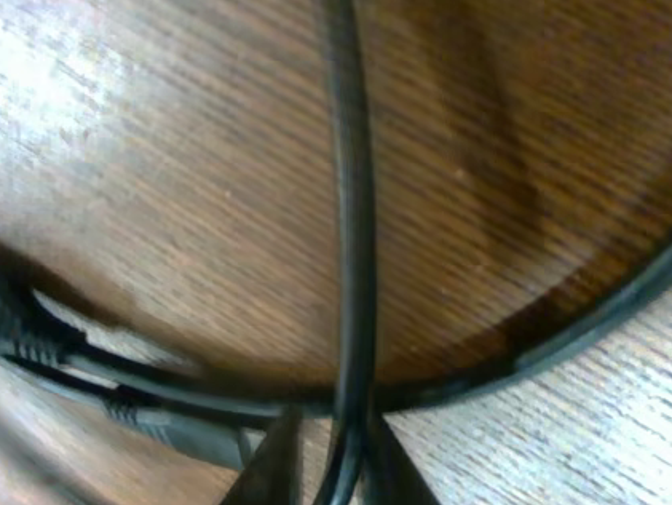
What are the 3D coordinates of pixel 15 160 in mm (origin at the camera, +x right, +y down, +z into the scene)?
(-71, -20, 113)

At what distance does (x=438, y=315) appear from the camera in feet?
0.295

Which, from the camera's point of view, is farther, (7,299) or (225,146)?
(7,299)

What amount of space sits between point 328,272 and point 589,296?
0.142ft

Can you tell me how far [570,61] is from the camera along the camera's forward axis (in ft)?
0.222

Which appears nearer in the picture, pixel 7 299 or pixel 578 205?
pixel 578 205

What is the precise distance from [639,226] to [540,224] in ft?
0.043

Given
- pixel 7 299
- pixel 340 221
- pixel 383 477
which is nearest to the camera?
pixel 383 477

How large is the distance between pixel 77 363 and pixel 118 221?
0.135ft

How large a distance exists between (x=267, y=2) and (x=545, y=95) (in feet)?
0.144

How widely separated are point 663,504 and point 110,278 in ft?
0.384

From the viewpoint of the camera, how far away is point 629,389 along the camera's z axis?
3.28 inches

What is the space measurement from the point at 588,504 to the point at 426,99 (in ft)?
0.257

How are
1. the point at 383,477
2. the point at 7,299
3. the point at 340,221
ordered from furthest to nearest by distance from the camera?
the point at 7,299 → the point at 340,221 → the point at 383,477

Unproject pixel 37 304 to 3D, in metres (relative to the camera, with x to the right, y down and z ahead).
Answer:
(-0.074, 0.013, 0.128)

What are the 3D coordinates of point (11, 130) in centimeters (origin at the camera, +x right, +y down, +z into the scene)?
(-6.9, -2.6, 11.0)

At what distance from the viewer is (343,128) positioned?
0.082 metres

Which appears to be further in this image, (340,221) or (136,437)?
(136,437)

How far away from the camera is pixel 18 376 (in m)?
0.147

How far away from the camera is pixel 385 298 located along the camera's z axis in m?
0.092

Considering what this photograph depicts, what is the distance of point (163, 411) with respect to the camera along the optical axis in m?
0.125

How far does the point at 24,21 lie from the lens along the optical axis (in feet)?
0.320

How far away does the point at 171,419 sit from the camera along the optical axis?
125 mm
